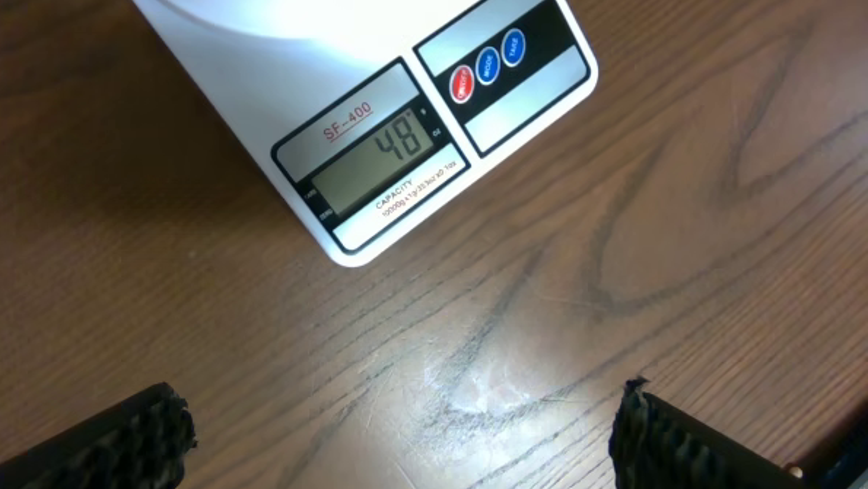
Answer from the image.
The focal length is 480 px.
Input: Which way, up or down in its own camera frame, should the end effector shift to point directly at the scale at pixel [380, 88]?
Output: up
Input: What is the forward (approach-axis) distance from the jaw tips to the scale at pixel [380, 88]? Measure in mm. Digits only.
Output: 135
Input: Sideways move to line up with the scale at pixel [380, 88], please. Measure in mm. Digits only. Use signs: + is right.
Output: -10
